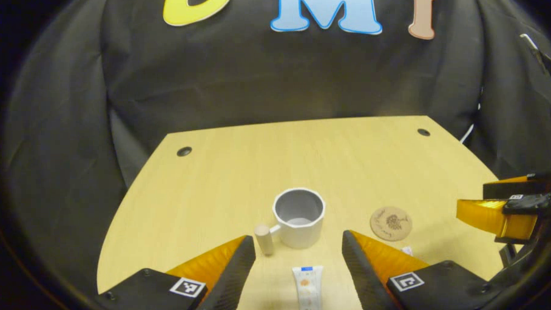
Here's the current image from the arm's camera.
- more distant: the surface at (140, 191) or the surface at (143, 239): The surface at (140, 191).
- measured depth of the surface at (364, 79): 609 millimeters.
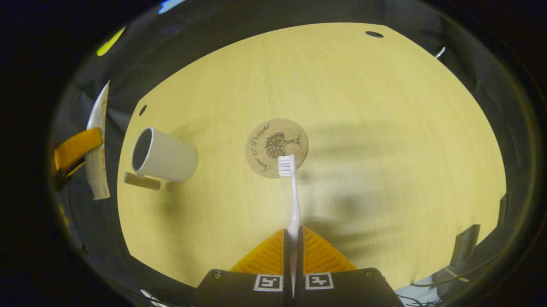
- more distant: the surface at (425, 202) or the surface at (270, 110): The surface at (270, 110).
- measured depth of the surface at (367, 259): 149 millimeters.
